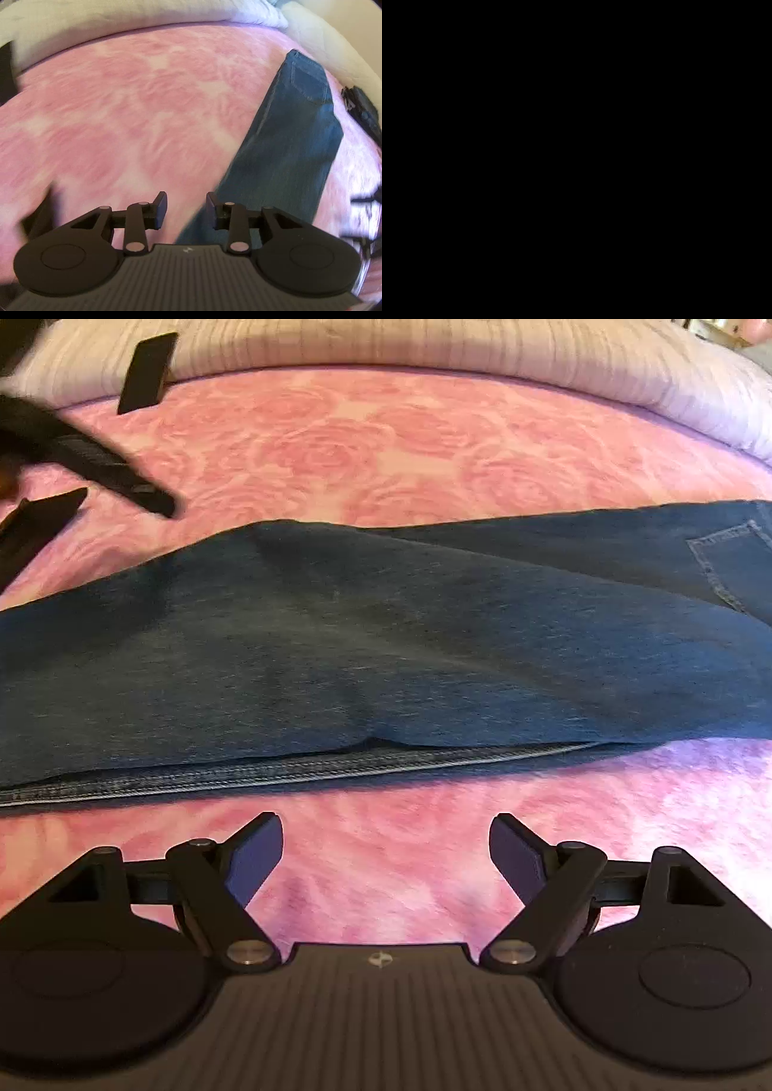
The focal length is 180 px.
Question: Tell which is farther away: the jeans at (286, 148) or the point at (47, 226).
Answer: jeans at (286, 148)

Question: Can you tell how far the point at (151, 59) is from the camera in inches?
Answer: 13.2

Question: Distance from camera to the point at (121, 30) minus distance to the pink rose-pattern blanket at (119, 108): what is it in inches?
Answer: 4.5

Question: What is the range offset of the point at (195, 145) behind the point at (119, 175) in inches?
Answer: 1.9

Question: What's the range from the camera to the point at (133, 130) in inches?
Answer: 9.7

Question: What's the distance to the point at (157, 88) from the camera position in inches?
Answer: 11.7

